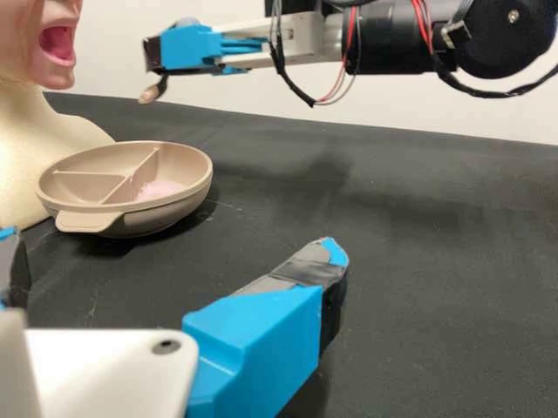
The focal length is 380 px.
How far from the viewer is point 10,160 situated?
41.0 cm

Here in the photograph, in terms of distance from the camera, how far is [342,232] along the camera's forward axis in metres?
0.392

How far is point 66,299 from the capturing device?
31.4 centimetres

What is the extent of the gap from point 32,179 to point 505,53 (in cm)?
45.7

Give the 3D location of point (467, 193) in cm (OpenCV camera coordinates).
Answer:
(22.5, -1.9, 45.7)

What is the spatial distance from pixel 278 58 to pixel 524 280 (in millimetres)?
285

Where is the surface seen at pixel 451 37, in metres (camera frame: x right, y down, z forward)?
(0.127, -0.128, 0.285)

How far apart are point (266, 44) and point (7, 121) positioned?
29.5 centimetres

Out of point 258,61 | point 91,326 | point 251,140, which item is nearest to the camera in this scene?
point 91,326

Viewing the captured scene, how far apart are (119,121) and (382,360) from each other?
0.608m

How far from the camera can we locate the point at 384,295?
0.318m

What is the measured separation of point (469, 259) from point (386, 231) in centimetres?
7.9

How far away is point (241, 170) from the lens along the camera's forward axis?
51.9cm

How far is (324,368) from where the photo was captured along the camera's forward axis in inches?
10.24

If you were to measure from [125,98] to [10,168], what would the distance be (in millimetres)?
428

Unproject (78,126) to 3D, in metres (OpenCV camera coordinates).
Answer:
(-0.264, -0.109, 0.505)

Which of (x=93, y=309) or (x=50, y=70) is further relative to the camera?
(x=50, y=70)

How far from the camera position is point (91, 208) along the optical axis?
1.101ft

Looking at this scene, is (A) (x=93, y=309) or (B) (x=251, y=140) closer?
(A) (x=93, y=309)

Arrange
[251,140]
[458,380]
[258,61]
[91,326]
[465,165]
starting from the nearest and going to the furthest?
[458,380] < [91,326] < [258,61] < [465,165] < [251,140]

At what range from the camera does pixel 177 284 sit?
1.082ft

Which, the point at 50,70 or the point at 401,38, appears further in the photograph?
the point at 50,70

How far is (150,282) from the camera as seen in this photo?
1.088 feet
